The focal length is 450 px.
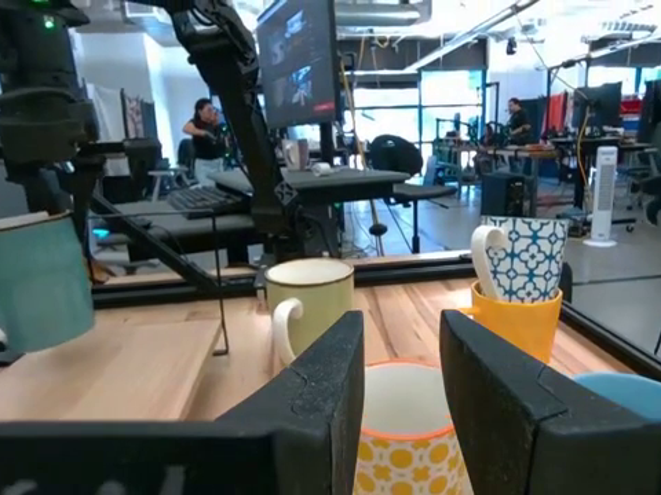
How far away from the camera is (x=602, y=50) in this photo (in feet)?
15.646

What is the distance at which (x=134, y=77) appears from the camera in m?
4.869

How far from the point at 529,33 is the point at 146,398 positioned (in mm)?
5838

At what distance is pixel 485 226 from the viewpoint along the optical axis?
433mm

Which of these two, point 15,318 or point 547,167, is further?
point 547,167

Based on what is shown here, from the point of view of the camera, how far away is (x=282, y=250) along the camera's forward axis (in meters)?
0.763

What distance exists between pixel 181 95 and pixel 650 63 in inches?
211.16

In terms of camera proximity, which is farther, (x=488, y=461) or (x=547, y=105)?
(x=547, y=105)

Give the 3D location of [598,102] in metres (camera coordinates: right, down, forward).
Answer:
(2.633, -1.428, 4.159)

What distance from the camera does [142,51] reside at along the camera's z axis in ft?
15.934

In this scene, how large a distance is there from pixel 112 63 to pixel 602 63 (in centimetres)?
543.5

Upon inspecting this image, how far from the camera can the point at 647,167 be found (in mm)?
4220

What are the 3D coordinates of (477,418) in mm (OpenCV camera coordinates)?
(27, 31, 78)

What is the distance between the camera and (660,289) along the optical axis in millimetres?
3104

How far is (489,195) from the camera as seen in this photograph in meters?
4.290

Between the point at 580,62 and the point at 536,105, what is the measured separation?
684mm

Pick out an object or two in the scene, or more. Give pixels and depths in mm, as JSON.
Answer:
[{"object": "teal mug", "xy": [17, 288], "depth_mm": 423}]

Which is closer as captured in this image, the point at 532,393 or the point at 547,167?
the point at 532,393
